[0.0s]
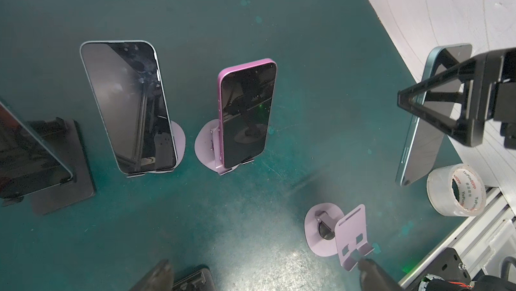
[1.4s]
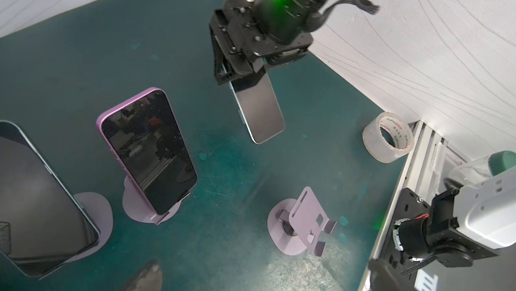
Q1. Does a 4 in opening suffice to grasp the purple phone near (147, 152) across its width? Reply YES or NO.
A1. YES

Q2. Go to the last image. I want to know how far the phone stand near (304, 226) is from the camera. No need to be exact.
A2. 12 in

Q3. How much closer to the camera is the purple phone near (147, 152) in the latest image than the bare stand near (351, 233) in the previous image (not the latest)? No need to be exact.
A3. 3 in

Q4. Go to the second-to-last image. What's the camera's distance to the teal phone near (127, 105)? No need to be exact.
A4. 10 in

